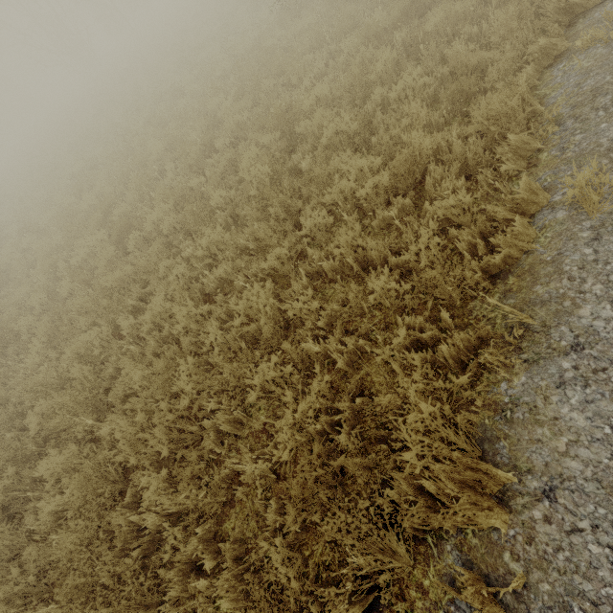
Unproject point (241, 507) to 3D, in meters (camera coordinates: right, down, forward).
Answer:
(-0.68, 2.10, 3.21)

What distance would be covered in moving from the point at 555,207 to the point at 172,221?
6.31 m

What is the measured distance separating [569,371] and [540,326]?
1.31ft

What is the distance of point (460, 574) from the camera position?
2.03 metres

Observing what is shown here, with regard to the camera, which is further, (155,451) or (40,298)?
(40,298)

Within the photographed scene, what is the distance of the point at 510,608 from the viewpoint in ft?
5.77

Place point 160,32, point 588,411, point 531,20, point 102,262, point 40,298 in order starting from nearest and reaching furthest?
1. point 588,411
2. point 531,20
3. point 102,262
4. point 40,298
5. point 160,32

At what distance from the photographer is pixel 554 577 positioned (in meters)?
1.71

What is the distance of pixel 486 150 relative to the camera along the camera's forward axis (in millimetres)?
3865

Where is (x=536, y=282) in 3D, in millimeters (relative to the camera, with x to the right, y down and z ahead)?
(1980, -210, 2635)

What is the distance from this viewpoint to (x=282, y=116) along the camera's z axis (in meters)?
6.18

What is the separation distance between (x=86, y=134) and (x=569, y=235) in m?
22.0

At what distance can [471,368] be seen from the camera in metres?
2.80

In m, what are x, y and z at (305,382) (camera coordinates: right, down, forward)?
(-0.02, 0.84, 3.40)

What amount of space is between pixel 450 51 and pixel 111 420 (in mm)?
7767

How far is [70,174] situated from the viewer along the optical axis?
13617mm

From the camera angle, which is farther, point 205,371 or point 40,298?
point 40,298

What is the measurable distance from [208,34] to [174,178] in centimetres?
1399

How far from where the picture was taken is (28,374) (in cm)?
640

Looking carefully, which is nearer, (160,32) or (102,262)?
(102,262)

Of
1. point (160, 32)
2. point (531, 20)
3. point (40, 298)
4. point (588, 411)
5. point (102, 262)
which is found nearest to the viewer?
point (588, 411)

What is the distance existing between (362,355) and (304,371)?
0.69 meters

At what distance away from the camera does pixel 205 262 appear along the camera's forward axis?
5.23 metres
